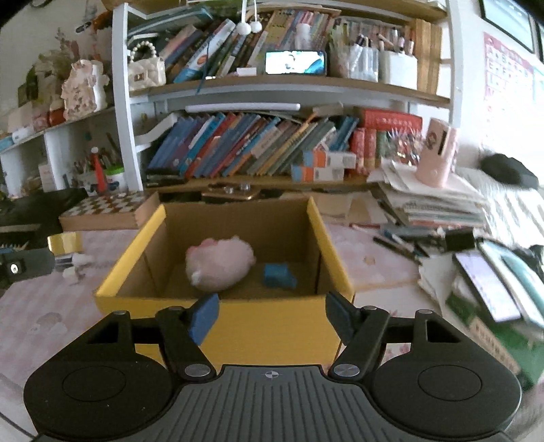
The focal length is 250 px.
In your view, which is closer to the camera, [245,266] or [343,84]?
[245,266]

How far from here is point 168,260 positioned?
1.229 ft

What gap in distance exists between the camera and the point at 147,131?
607mm

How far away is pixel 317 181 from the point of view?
0.665 m

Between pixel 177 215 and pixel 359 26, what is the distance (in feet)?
2.147

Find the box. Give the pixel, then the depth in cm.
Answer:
(258,326), 20.2 cm

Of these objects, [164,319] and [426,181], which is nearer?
[164,319]

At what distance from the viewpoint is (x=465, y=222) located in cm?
47.3

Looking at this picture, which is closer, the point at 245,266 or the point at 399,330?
the point at 399,330

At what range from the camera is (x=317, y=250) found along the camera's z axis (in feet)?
1.019

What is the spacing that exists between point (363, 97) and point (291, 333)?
0.771m

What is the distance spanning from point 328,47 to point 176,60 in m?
0.402

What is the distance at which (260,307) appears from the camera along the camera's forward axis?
0.624 ft

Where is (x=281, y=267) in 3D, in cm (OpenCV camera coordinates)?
(1.1, 4.7, 36.9)

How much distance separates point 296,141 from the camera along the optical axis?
26.10 inches

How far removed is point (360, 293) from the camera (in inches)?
13.81

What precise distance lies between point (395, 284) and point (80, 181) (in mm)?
1018

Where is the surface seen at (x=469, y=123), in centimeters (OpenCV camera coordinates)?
(86.6, -49.4, 79.5)
